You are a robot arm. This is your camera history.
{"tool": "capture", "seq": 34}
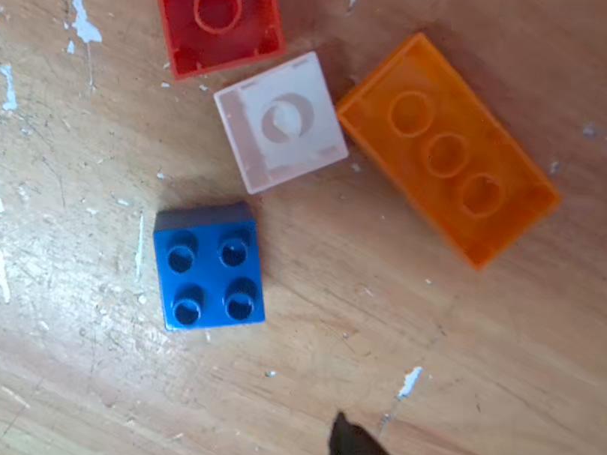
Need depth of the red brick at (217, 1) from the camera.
0.137 m.

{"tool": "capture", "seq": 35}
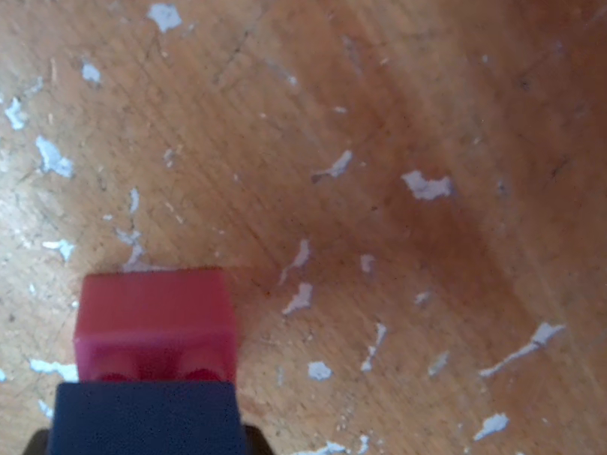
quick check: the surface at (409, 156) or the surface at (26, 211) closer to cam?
The surface at (26, 211).

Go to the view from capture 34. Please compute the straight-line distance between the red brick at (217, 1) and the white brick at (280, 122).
0.039 m.

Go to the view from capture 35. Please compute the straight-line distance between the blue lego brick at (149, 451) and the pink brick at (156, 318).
0.026 m.

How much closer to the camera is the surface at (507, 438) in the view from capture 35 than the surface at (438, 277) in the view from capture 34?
0.030 m.

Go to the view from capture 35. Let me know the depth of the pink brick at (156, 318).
0.099 m.

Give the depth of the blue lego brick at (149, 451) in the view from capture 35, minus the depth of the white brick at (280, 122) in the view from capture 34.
-0.078 m.

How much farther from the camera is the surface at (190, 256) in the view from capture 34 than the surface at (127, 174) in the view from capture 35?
0.056 m.

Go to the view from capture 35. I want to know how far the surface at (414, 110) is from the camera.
0.111 m.

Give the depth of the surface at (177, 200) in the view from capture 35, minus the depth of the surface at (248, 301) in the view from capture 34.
-0.056 m.

